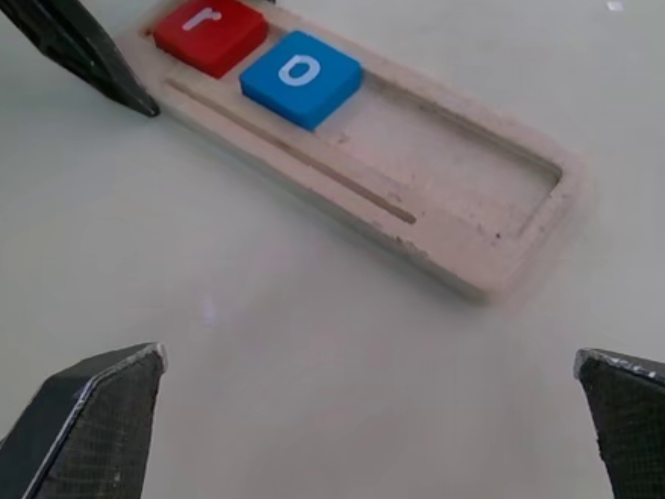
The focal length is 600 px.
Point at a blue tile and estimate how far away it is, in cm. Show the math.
Location: (303, 78)
Edge pixels: (263, 56), (344, 102)
Apparent size = sqrt((344 - 263)^2 + (102 - 56)^2) = 93 px
True size: about 3.4 cm
Depth = focal length * true size / apparent size = 600 * 3.4 / 93 = 21.9 cm
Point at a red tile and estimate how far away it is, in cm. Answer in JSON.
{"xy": [212, 29], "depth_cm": 21.9}
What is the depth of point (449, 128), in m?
0.20
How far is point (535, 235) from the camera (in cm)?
18.0
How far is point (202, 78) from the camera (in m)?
0.21
